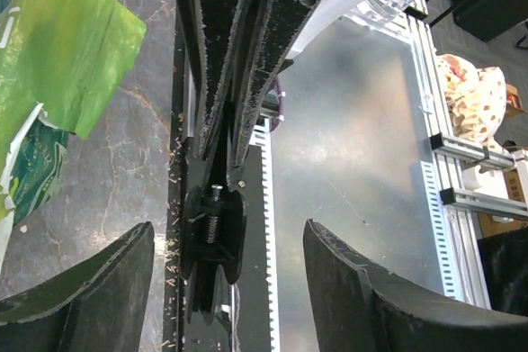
Q1. What sign is the torn green foil bag at pixel x=18, y=99's horizontal offset from centre if rightward counts as positive, positive or negative?
A1. negative

Q2. For a narrow frame that holds only half the photo, left or right, which half should go in so the part of the torn green foil bag at pixel x=18, y=99 is included?
A2. left

